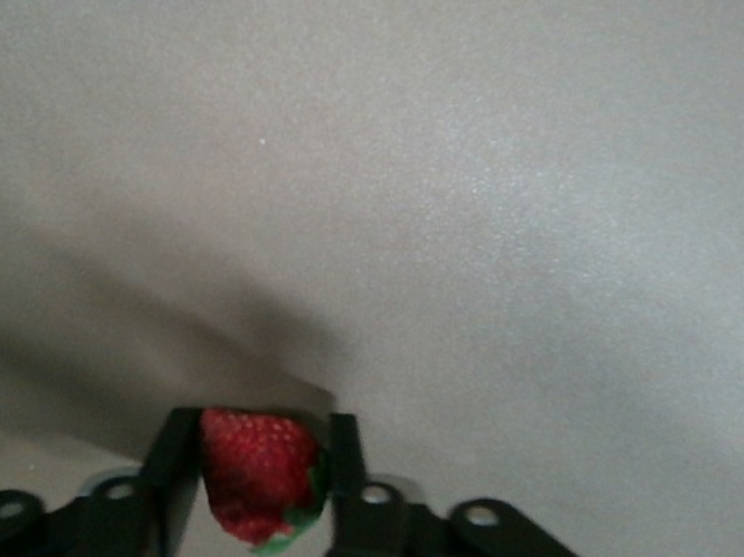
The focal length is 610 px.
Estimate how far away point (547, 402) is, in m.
0.17
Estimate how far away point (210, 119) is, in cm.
13.4
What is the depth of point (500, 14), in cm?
13.5
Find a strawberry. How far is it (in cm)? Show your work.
Location: (262, 459)
Endpoints: (263, 414), (263, 554)
Size in pixels = 554 − 414 = 140 px
True size ≈ 3.1 cm
Depth = focal length × true size / size in pixels = 610 × 3.1 / 140 = 13.5 cm
